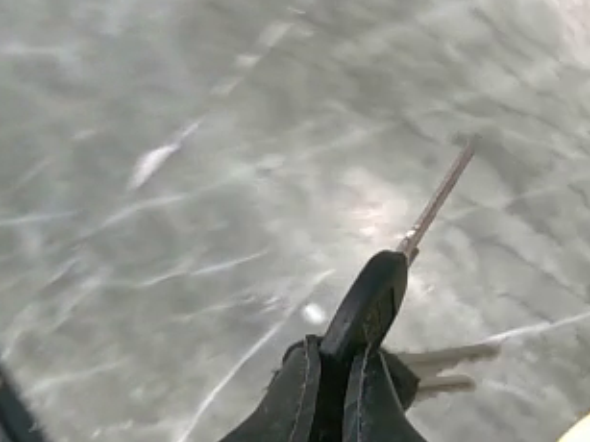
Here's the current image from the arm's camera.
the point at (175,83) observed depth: 29 centimetres
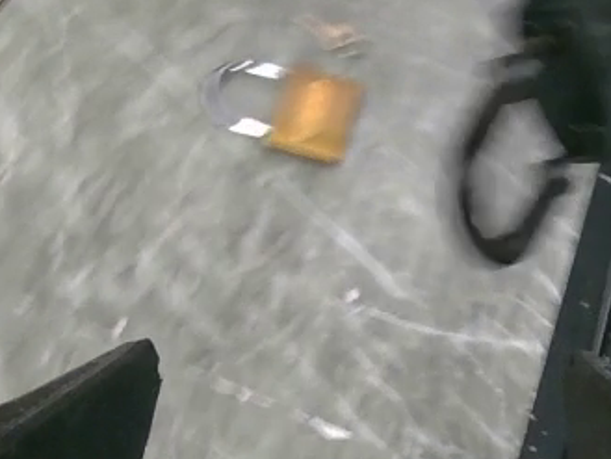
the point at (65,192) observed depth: 47 centimetres
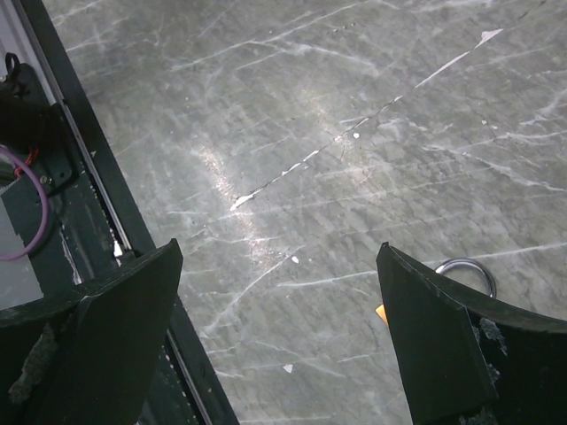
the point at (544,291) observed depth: 30 centimetres
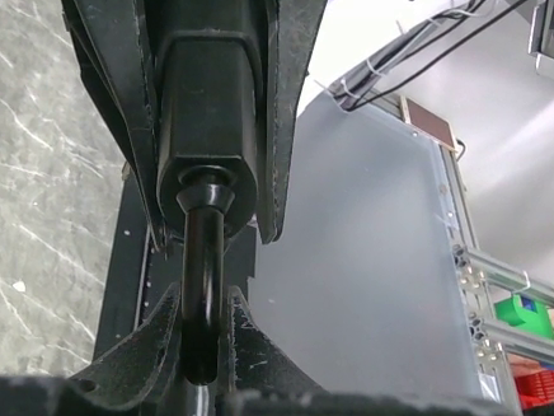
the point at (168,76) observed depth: 12 centimetres
